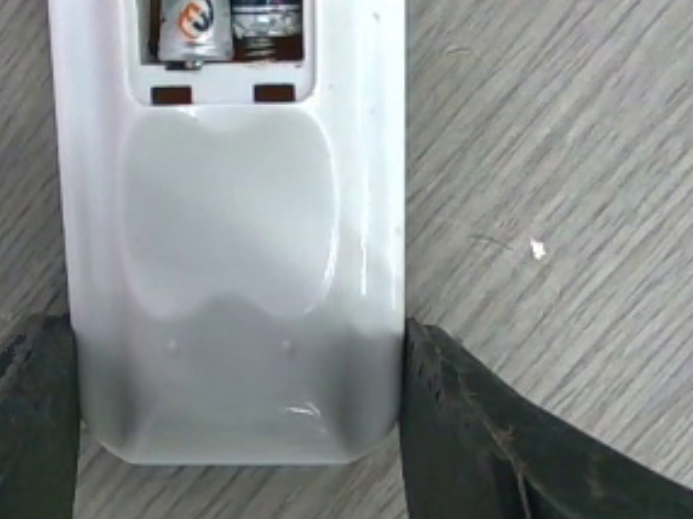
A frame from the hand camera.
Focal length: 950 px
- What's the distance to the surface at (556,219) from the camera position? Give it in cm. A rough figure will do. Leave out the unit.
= 15
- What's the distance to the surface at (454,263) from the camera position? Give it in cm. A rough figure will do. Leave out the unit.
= 15
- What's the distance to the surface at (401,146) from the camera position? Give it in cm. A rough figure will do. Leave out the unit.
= 13
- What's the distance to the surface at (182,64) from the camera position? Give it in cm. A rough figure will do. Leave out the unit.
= 12
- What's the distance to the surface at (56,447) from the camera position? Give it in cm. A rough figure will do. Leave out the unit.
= 12
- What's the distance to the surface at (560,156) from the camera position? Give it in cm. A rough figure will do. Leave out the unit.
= 15
